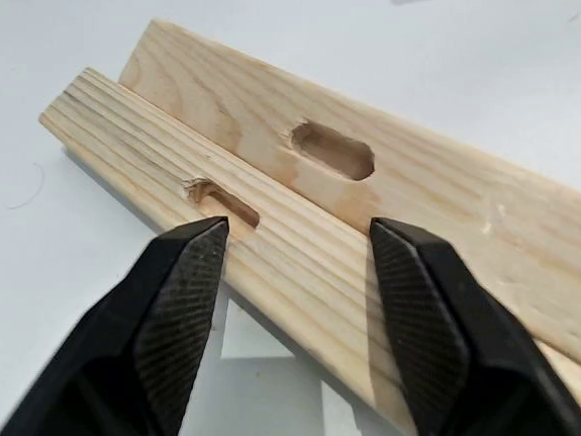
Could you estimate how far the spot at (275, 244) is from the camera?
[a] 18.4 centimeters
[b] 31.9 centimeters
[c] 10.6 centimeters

c

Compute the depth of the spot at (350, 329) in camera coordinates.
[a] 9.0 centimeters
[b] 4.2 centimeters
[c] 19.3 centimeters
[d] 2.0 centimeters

a

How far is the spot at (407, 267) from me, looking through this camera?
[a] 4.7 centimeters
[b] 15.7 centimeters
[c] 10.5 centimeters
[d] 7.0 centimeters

d

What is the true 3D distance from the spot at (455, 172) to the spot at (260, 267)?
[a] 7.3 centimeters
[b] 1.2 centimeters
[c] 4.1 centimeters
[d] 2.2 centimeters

a

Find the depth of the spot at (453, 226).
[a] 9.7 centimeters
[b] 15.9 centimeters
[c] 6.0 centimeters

a

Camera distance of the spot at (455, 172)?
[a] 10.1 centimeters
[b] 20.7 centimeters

a

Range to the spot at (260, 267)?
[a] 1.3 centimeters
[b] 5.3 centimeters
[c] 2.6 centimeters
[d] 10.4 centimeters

d

